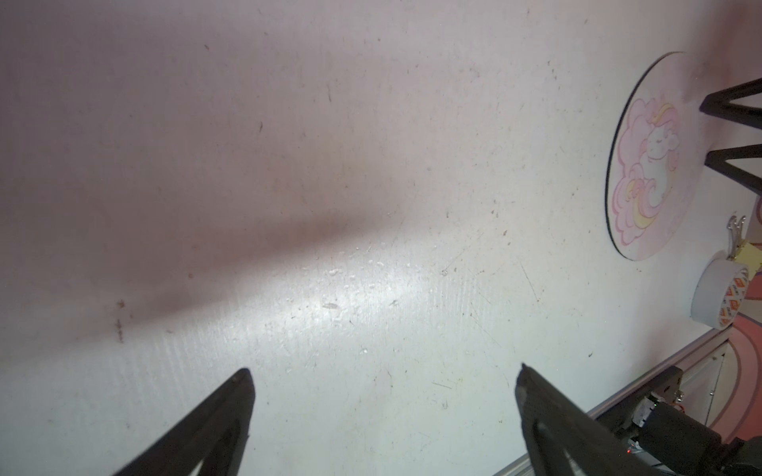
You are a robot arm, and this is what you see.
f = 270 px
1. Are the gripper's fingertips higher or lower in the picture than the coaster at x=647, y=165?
lower
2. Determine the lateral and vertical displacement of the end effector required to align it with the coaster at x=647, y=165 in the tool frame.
right by 25.0 cm, up by 3.0 cm
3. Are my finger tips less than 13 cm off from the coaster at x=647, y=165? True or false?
false
